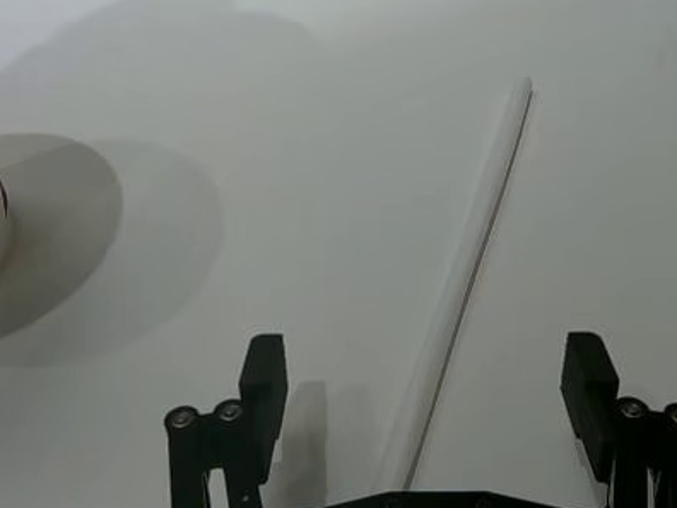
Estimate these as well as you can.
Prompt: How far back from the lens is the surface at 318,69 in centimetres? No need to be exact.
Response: 29 cm.

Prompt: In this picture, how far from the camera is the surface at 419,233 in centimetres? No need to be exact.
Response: 23 cm.

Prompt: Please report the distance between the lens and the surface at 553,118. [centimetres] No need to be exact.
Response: 26 cm.

